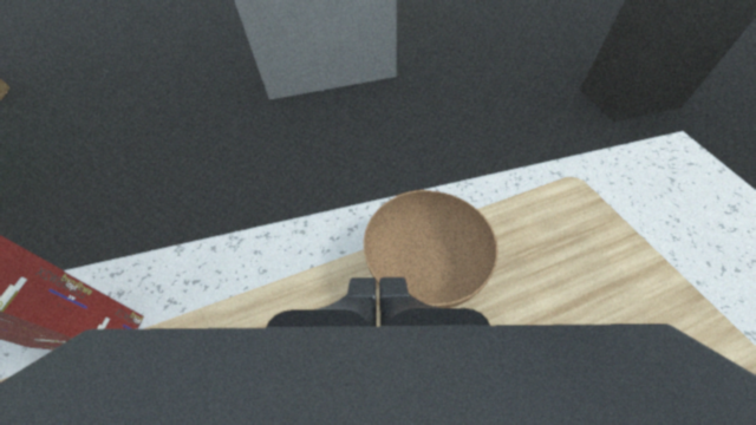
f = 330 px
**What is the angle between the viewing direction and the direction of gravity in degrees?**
36

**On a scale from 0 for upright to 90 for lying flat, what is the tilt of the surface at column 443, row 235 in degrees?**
58

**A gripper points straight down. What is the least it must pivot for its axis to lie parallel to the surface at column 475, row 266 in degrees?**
46

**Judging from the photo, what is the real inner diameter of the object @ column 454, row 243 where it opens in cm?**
9

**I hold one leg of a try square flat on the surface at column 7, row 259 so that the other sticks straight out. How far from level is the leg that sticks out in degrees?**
0

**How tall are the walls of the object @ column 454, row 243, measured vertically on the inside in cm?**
3

